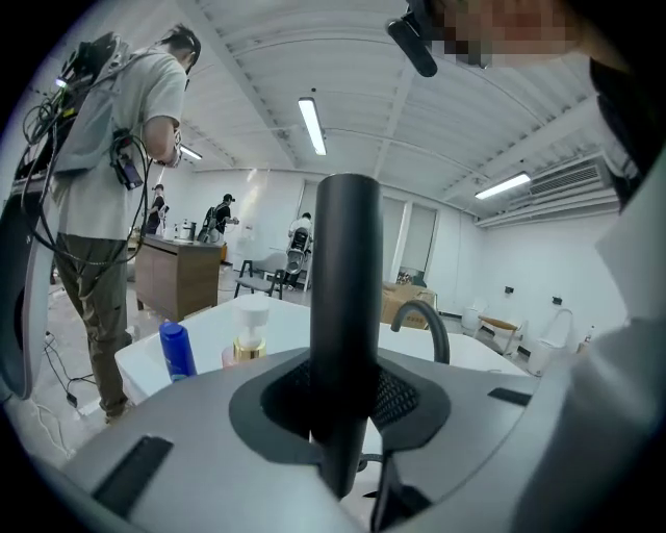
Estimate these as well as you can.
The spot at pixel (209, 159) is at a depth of 3.19 m.
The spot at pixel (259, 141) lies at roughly 2.59 m from the camera.
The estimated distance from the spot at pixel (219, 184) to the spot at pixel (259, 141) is 2.12 m.
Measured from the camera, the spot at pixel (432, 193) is 3.27 m away.
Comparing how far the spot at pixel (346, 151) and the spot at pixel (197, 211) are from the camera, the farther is the spot at pixel (197, 211).
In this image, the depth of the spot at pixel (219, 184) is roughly 3.65 m.
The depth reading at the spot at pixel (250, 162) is 3.49 m.
